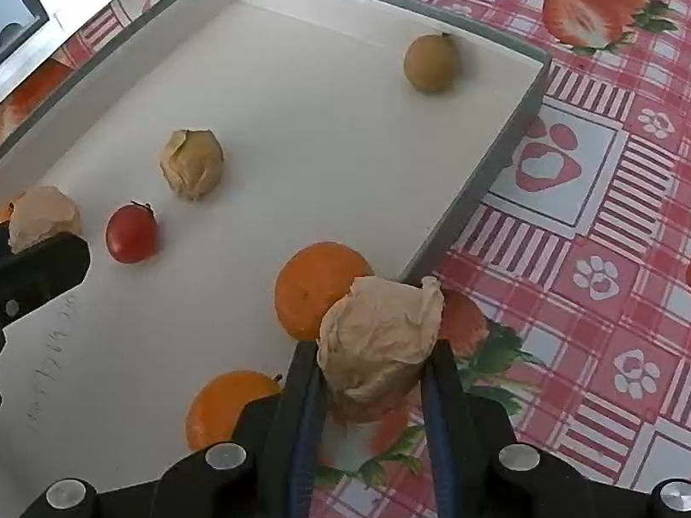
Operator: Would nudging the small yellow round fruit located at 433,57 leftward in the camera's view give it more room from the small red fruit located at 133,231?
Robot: No
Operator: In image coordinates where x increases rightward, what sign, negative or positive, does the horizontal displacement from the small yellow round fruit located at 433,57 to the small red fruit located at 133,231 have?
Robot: Negative
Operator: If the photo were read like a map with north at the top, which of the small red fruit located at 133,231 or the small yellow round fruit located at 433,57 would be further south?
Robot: The small red fruit
